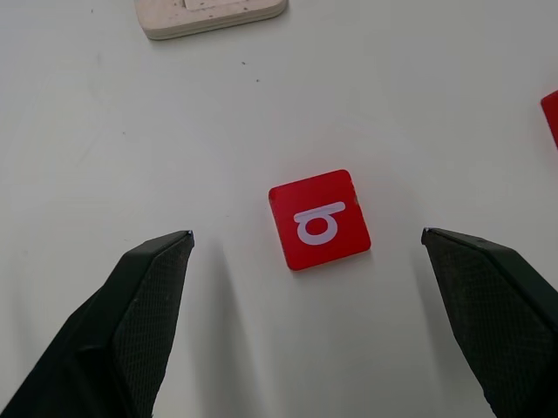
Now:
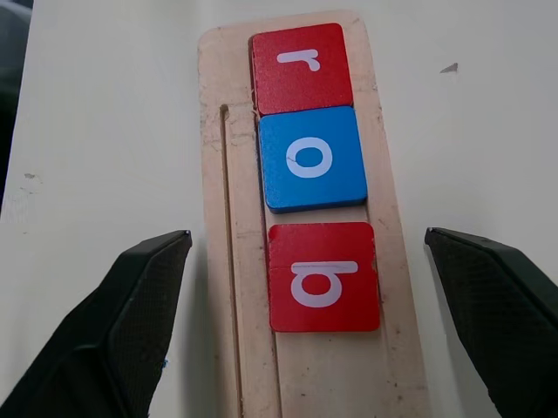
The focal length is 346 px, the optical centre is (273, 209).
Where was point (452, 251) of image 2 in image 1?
on the gripper
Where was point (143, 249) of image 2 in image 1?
on the gripper
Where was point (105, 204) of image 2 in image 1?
out of view
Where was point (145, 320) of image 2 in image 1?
on the gripper
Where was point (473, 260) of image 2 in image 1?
on the gripper
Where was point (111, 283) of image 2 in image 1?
on the gripper
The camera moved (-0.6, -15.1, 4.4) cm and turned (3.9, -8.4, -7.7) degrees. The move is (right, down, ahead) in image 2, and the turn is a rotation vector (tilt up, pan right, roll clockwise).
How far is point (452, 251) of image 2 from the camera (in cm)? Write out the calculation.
Same point in image 1: it moves with the camera, so can't triangulate
Estimated depth ≈ 8.4 cm
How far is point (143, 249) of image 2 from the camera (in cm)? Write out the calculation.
Same point in image 1: it moves with the camera, so can't triangulate
Estimated depth ≈ 7.9 cm
